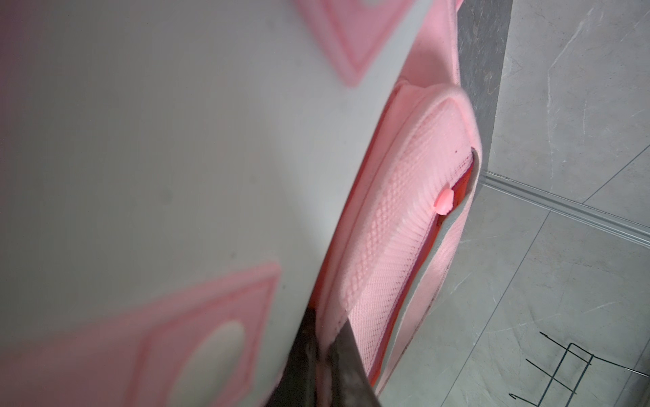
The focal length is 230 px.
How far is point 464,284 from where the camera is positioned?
2.402ft

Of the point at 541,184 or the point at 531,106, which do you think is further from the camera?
the point at 541,184

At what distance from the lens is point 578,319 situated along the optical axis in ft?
1.922

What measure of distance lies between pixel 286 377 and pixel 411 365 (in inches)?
33.86

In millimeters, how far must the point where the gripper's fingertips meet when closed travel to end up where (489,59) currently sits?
402

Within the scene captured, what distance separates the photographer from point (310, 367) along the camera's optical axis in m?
0.070

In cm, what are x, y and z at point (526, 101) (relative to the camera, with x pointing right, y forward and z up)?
(40.6, 45.4, 17.2)

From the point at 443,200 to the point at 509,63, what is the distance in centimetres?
44.6

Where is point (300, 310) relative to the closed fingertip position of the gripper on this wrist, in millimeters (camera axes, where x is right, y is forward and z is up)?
(-7, -17, 14)

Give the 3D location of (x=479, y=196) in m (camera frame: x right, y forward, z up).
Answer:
(0.538, 0.789, -0.009)

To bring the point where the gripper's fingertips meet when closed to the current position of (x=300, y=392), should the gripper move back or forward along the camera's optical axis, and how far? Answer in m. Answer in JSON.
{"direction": "back", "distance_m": 0.033}

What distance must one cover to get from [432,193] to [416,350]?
81.9 centimetres

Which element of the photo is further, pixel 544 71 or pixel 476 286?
pixel 476 286

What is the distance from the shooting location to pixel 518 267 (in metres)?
0.679

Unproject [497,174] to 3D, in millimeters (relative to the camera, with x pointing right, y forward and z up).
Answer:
(563, 737, 58)

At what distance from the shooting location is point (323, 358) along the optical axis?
7.4 cm

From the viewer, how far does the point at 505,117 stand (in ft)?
1.698

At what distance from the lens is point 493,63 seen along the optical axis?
1.122 ft

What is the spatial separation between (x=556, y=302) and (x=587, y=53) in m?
0.598

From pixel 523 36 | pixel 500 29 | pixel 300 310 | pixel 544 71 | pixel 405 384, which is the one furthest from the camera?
pixel 405 384

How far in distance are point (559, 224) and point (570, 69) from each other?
499 mm

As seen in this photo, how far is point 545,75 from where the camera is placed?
0.392 m

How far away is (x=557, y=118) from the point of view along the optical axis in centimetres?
44.8

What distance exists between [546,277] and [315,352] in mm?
868

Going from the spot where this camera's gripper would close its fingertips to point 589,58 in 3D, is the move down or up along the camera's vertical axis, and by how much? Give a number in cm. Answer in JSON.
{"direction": "up", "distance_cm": 23.8}

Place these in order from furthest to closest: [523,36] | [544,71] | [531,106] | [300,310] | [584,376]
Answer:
[584,376] > [531,106] > [544,71] > [523,36] > [300,310]
